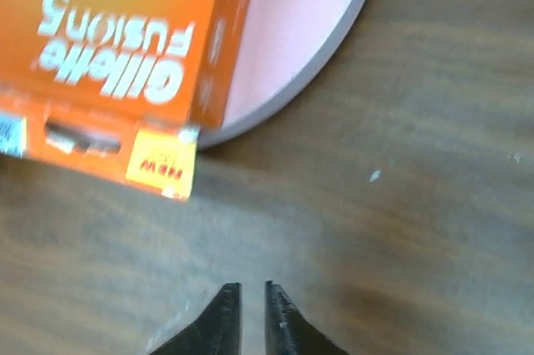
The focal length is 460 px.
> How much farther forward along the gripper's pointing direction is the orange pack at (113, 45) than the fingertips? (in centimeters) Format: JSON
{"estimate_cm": 6.3}
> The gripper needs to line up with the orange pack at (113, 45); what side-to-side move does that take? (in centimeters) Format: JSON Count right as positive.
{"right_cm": -4.6}
